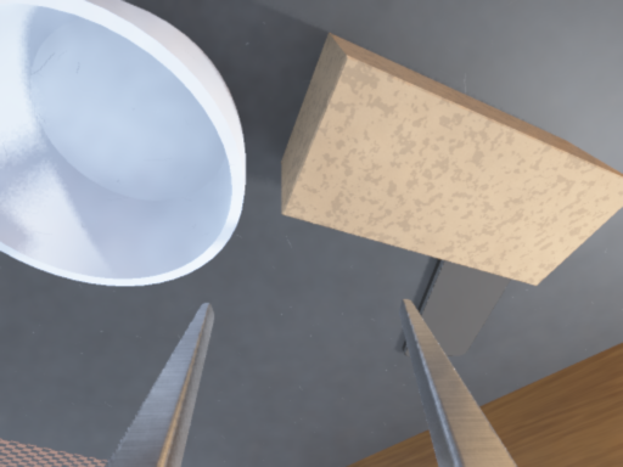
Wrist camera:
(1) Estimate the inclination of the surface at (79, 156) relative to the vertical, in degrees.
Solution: 90
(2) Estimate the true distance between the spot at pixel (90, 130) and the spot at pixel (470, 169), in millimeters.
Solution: 203
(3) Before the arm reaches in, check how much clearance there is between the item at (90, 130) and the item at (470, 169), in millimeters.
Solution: 20
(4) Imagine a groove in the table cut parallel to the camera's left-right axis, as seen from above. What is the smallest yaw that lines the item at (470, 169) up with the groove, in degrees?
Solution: 22
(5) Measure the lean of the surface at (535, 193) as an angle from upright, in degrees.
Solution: 90
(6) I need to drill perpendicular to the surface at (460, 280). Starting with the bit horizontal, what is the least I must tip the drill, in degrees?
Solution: 90
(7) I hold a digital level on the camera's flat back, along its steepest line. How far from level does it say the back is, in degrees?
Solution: 38
